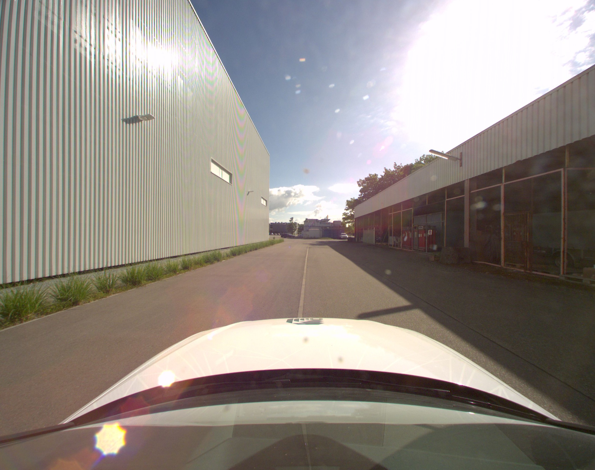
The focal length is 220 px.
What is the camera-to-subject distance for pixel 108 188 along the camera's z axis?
7717 mm

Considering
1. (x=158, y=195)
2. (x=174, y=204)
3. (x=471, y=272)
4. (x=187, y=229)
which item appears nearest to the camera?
(x=471, y=272)

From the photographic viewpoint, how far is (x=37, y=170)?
5.70 metres

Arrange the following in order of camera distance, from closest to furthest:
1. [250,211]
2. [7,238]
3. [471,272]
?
[7,238] → [471,272] → [250,211]

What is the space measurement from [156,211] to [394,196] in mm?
17411

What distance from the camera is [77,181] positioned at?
669cm

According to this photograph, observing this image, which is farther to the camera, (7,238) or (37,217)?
(37,217)

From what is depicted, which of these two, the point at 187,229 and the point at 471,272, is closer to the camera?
the point at 471,272

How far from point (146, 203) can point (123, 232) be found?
5.39ft

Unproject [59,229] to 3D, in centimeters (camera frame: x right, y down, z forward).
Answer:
(-678, -13, 624)

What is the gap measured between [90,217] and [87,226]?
337 millimetres

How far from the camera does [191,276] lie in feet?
24.2

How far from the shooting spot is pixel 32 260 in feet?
18.4

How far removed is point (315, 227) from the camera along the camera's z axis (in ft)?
234

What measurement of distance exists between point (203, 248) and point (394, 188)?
1594 cm

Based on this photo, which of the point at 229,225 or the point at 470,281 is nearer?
the point at 470,281

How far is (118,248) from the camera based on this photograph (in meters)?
8.13

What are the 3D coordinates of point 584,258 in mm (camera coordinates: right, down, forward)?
(9586, 829, 7537)

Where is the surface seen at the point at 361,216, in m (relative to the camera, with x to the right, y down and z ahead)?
(9.85, -2.84, 36.81)

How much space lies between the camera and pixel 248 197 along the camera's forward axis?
2499 centimetres

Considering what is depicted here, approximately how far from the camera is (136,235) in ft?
29.5

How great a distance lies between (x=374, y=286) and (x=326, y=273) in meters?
2.58

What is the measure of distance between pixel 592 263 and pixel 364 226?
1014 inches
